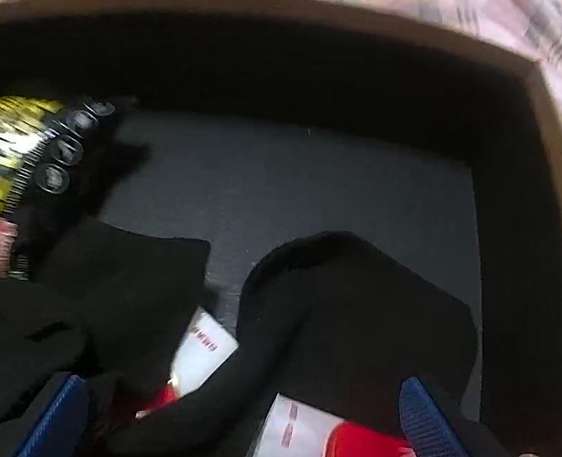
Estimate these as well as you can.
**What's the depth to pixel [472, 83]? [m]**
0.169 m.

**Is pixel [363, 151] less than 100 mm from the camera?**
Nope.

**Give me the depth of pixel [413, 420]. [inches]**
4.1 in.

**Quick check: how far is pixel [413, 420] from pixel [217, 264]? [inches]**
3.7 in.

